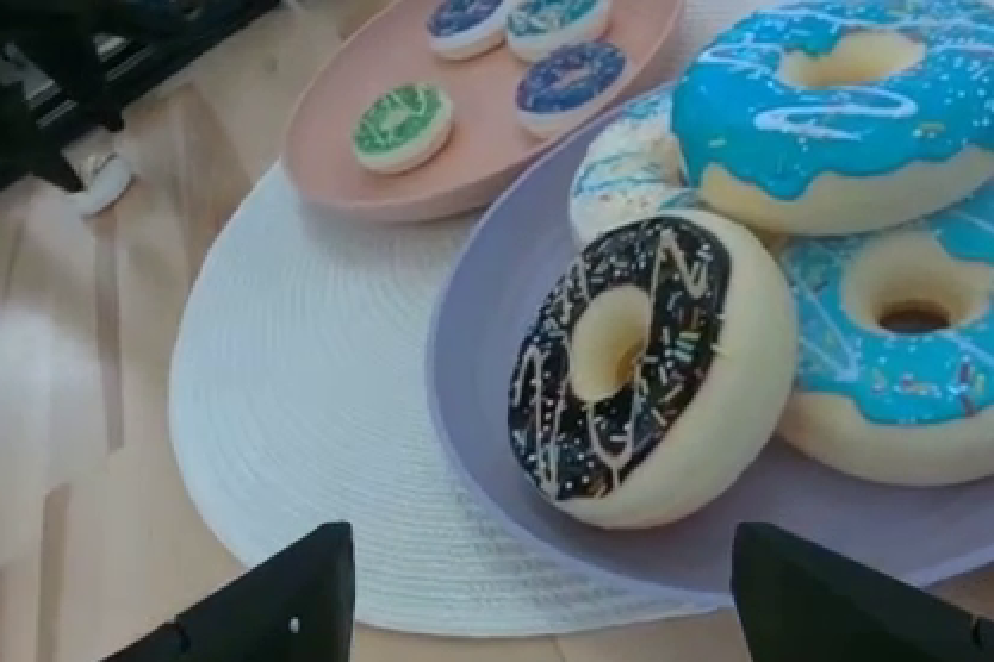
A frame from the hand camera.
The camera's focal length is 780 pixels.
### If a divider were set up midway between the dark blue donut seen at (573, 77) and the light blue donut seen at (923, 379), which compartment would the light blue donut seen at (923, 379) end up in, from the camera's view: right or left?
Right.

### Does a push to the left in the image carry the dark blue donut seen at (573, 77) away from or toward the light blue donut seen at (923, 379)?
Away from.

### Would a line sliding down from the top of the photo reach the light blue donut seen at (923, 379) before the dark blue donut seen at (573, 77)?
No.

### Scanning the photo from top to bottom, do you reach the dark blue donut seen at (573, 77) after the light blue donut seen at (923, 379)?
No.

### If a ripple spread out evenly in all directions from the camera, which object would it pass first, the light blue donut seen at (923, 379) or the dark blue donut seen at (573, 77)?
The light blue donut.

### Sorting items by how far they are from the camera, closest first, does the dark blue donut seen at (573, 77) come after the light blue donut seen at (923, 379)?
Yes.

